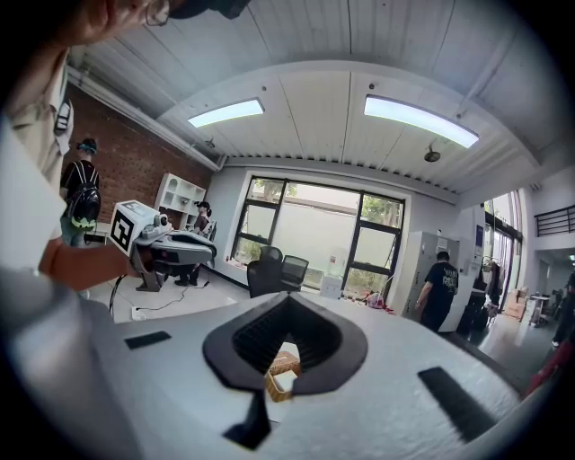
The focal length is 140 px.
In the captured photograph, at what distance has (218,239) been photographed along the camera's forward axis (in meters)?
3.08

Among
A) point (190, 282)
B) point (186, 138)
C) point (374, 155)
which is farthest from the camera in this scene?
point (186, 138)

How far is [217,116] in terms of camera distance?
1.32 metres

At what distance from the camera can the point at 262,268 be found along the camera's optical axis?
48.37 inches

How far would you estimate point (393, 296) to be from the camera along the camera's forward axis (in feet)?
6.28

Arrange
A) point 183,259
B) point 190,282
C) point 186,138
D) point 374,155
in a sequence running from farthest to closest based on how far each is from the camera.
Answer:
point 186,138
point 190,282
point 374,155
point 183,259

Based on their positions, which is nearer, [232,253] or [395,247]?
[395,247]

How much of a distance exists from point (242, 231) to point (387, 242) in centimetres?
329.3

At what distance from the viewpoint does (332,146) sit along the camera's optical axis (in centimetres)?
199.7

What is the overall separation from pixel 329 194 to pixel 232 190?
91.07 inches

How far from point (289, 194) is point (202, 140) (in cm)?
241.7

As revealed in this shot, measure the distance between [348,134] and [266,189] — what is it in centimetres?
218.2

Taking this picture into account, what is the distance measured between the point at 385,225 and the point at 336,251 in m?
1.32

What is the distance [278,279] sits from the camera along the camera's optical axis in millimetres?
1415

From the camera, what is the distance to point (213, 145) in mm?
2039

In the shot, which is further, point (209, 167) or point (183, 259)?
point (209, 167)

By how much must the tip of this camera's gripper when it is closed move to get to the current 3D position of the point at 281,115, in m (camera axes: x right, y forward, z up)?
(-0.093, 1.475, 1.614)

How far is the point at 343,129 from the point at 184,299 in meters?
3.42

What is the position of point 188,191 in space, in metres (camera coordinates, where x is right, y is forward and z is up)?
(-2.312, 2.659, 0.815)

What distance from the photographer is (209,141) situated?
6.428 ft

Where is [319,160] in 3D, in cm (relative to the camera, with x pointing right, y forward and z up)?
(60.7, 250.8, 132.9)

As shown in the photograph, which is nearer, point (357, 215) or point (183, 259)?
point (183, 259)

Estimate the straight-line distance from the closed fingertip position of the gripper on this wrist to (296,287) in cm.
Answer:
231.7

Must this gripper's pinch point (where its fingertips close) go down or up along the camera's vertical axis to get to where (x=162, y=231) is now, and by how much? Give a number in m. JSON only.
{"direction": "up", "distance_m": 0.045}

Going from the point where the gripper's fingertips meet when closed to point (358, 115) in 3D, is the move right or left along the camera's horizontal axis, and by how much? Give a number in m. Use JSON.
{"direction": "right", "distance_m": 0.848}

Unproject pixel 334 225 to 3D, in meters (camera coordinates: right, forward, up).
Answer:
(0.951, 2.734, 0.045)

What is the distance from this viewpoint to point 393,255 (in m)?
2.29
